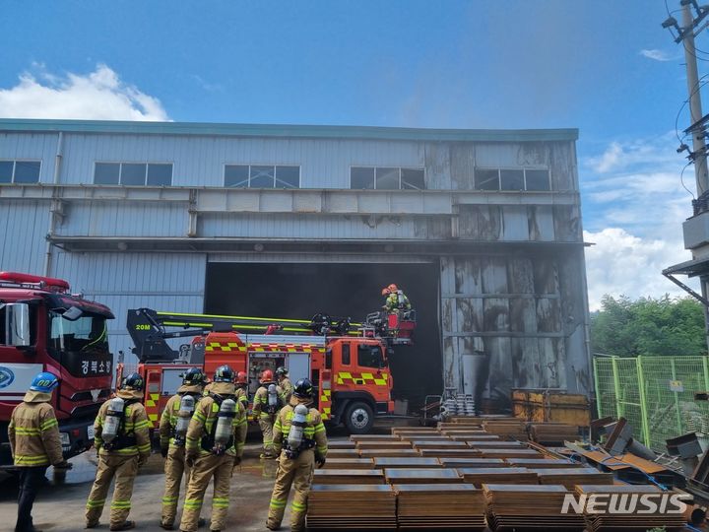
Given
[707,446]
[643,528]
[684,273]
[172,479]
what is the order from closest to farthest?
[643,528] → [172,479] → [707,446] → [684,273]

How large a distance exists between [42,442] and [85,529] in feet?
3.77

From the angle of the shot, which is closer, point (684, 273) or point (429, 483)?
point (429, 483)

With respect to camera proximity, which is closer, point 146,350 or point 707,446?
point 707,446

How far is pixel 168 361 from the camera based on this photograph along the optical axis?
11.6m

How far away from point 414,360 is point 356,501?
16.2 metres

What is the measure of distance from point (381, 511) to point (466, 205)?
12274 mm

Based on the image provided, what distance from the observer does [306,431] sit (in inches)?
200

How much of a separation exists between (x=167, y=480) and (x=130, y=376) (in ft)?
4.27

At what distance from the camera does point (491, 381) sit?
14664mm

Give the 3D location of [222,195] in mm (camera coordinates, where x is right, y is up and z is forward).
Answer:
(-4298, 2285, 14938)

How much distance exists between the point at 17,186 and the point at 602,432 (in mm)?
17405

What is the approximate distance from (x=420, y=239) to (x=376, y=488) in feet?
36.0

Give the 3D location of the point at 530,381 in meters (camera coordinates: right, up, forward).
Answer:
(5.64, -3.72, 14.78)

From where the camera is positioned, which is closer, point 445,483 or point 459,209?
point 445,483

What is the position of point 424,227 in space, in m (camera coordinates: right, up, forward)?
(2.33, 1.29, 15.24)

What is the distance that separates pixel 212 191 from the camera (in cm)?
1493

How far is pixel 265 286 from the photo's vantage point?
19.8 m

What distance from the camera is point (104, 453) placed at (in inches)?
206

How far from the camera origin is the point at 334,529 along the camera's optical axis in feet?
14.8

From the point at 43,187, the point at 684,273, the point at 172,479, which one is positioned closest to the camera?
the point at 172,479

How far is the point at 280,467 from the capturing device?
5117mm

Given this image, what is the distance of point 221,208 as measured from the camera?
14.8 meters
